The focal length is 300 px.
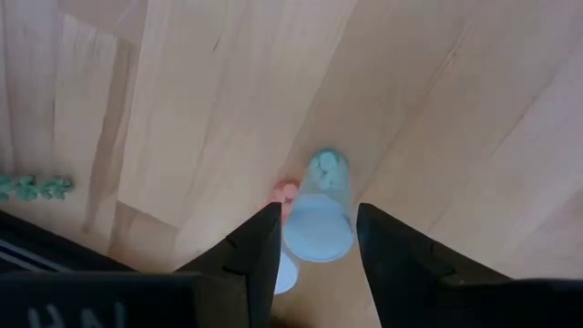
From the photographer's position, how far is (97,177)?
0.646ft

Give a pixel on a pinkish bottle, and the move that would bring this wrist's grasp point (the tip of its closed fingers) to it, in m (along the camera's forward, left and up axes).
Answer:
(284, 193), offset (0.064, 0.016, 0.003)

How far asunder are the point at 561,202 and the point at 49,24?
28.9cm

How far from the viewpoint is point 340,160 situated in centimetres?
15.9

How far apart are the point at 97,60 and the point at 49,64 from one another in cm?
3.2

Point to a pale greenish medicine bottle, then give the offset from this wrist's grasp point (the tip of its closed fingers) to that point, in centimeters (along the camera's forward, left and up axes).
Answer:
(318,214), offset (-0.3, 0.1, 0.2)

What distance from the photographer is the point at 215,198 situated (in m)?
0.188

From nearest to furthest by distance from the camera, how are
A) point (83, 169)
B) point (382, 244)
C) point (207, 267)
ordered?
point (207, 267)
point (382, 244)
point (83, 169)

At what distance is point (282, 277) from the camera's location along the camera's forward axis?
123 millimetres

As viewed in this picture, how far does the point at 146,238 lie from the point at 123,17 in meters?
0.145

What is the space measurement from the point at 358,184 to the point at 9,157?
9.33 inches

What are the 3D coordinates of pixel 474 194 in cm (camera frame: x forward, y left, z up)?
(15.9, -9.8, -1.5)

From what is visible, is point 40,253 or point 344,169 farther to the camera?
point 40,253

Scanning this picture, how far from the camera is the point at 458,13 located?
0.413 ft

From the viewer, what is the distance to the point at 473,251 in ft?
0.569

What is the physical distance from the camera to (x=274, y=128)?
162 millimetres

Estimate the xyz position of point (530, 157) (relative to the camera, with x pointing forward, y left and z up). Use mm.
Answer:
(146, -118, 5)

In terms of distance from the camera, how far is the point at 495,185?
0.508 feet

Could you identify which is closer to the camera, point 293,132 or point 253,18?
point 253,18
